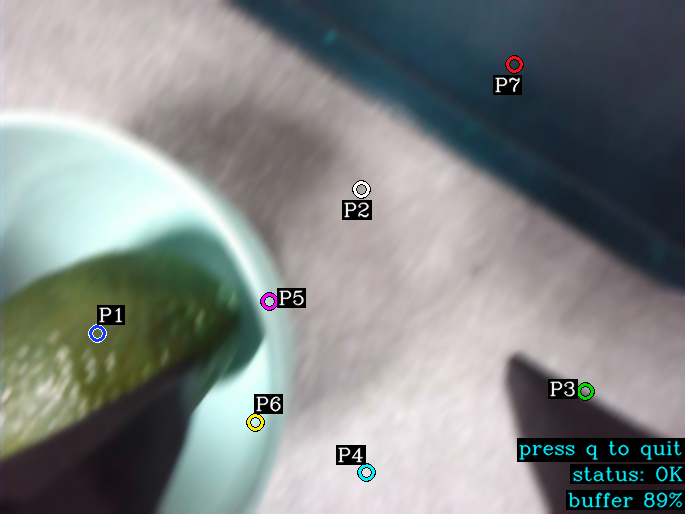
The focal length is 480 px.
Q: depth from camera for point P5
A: Approx. 101 millimeters
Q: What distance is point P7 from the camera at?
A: Approx. 137 millimeters
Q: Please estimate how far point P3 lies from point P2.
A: Approx. 91 millimeters
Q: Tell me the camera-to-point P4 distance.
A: Approx. 160 millimeters
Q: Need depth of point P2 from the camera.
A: Approx. 151 millimeters
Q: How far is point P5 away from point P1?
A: Approx. 41 millimeters
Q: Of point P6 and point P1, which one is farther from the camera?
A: Point P6
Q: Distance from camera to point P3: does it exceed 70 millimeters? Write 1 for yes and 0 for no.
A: 1
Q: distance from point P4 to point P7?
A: Approx. 134 millimeters
